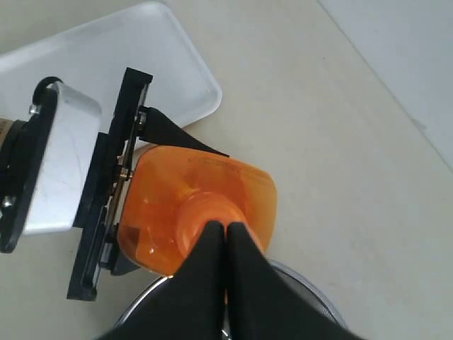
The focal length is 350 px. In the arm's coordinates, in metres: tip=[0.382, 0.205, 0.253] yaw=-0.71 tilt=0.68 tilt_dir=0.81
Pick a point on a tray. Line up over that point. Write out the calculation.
Tray: at (163, 71)
Where the gripper would land: (208, 264)
Gap right in the picture ≈ -0.062 m
Gap up in the picture ≈ 0.227 m
Picture right, in the arm's axes = (cos(yaw), sin(yaw)) = (cos(-0.71), sin(-0.71)) = (0.758, -0.652)
Picture up, in the arm's axes = (-sin(yaw), cos(yaw)) = (0.652, 0.758)
Move = gap right × picture right + gap up × picture up = -0.062 × (0.758, -0.652) + 0.227 × (0.652, 0.758) = (0.101, 0.212) m
Target = tip + move = (0.382, 0.205) + (0.101, 0.212) = (0.483, 0.417) m
Distance to move = √(0.101² + 0.212²) = 0.235 m
Lined up already (within 0.02 m)? 0.235 ≥ 0.02, so no
